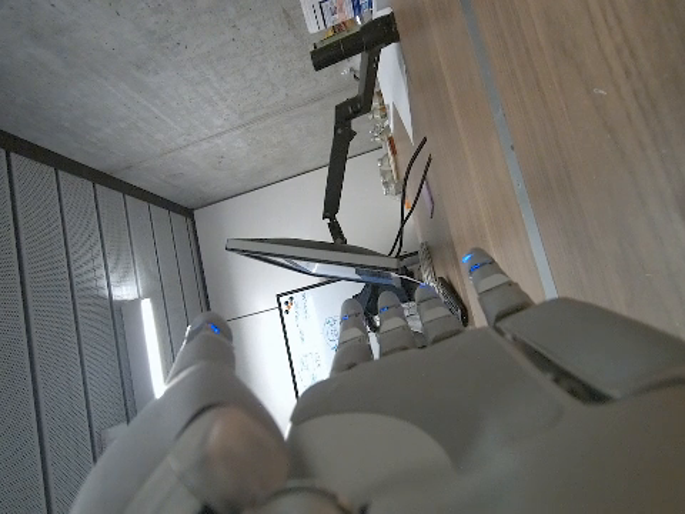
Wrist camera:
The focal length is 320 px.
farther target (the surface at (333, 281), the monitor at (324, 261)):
surface at (333, 281)
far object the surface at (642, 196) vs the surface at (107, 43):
surface at (107, 43)
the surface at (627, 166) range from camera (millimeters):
153
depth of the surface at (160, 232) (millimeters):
2147
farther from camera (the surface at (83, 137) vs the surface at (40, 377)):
surface at (83, 137)
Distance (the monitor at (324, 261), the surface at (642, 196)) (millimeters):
515
